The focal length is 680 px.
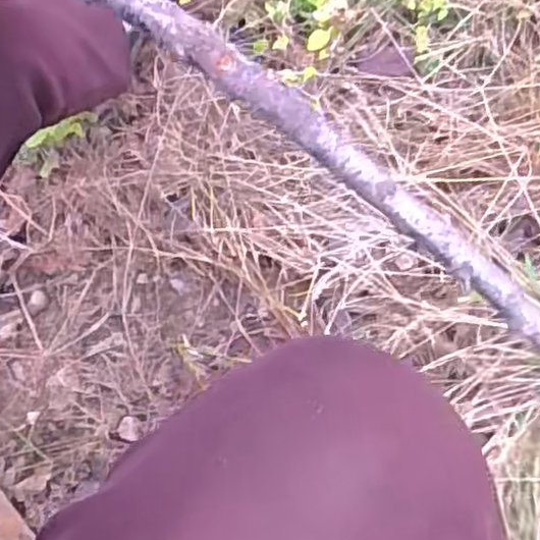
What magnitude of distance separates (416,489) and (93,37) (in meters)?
0.584

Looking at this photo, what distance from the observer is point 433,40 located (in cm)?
79.1

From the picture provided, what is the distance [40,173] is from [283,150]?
290 mm

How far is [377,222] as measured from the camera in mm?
752

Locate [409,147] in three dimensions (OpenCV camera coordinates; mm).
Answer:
(159, -141, 758)

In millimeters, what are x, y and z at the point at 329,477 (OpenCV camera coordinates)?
(19, 66, 218)

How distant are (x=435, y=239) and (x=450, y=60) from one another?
0.445 m

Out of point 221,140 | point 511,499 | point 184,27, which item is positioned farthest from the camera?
point 221,140

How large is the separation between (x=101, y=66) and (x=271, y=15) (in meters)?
0.230

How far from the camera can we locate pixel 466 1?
775 mm

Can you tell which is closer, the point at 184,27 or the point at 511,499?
the point at 184,27

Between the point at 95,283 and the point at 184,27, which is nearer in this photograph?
the point at 184,27

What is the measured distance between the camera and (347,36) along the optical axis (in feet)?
2.648

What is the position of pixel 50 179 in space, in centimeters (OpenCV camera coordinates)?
(-25.8, -10.7, 80.9)

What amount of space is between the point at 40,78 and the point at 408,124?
410mm

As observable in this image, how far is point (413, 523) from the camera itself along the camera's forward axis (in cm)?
21.7

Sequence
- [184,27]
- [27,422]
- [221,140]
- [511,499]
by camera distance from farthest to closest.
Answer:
[221,140] → [27,422] → [511,499] → [184,27]

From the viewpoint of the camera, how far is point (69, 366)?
73.9 cm

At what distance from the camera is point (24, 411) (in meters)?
0.726

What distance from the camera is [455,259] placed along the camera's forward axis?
16.91 inches

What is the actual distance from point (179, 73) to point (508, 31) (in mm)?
406

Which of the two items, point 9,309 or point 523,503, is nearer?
point 523,503

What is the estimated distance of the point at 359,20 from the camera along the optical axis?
80.0 cm
